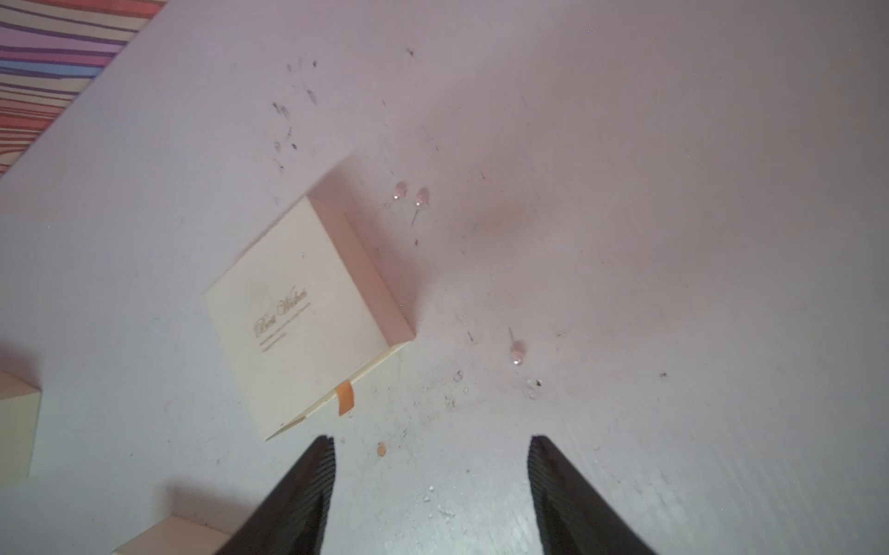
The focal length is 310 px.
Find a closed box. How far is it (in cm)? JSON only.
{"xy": [303, 312], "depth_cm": 16.9}
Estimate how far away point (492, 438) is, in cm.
16.8
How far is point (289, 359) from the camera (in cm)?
17.0
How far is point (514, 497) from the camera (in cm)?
16.3
